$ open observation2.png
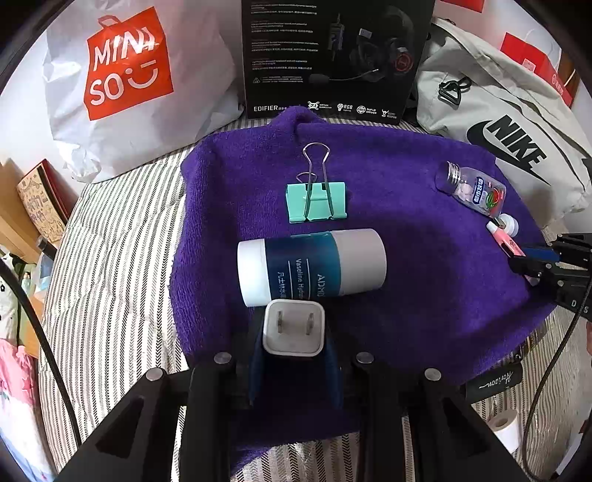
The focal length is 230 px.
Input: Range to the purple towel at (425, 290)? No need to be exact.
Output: ~14 centimetres.
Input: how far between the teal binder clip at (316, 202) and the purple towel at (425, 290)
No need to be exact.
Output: ~10 centimetres.
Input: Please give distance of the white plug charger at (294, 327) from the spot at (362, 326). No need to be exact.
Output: ~5 centimetres.
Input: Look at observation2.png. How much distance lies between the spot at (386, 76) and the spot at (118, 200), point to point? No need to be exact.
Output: ~33 centimetres.
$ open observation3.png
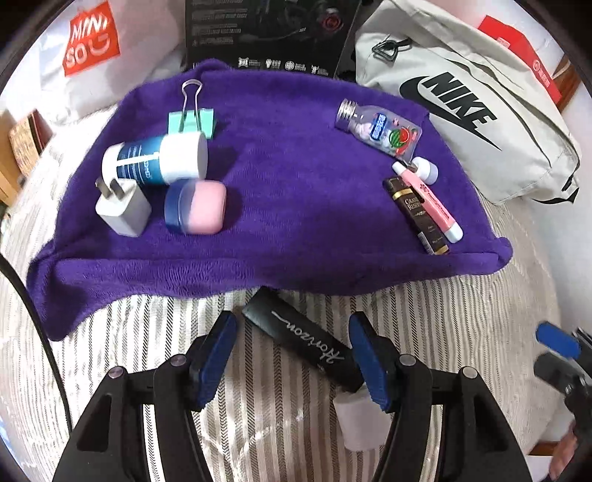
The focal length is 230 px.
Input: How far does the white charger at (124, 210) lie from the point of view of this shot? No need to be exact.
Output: ~10 centimetres.
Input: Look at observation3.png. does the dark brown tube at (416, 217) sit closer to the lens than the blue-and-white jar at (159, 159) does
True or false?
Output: False.
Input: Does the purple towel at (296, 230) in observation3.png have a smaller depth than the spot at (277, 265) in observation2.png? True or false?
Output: False.
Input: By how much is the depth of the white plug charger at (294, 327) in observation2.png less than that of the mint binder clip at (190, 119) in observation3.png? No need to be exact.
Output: 5 centimetres.
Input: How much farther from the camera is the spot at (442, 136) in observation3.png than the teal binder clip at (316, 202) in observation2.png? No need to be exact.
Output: 6 centimetres.
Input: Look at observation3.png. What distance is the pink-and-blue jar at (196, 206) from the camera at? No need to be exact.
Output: ~12 centimetres.
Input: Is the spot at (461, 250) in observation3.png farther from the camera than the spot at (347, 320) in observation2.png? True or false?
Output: True.
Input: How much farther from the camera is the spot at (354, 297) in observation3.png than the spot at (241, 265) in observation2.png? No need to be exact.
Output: 3 centimetres.
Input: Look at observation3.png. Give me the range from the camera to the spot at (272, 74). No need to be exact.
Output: ~17 centimetres.
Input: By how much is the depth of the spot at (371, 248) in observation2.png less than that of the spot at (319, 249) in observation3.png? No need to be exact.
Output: 3 centimetres.
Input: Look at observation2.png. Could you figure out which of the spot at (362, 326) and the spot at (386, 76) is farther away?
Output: The spot at (386, 76).
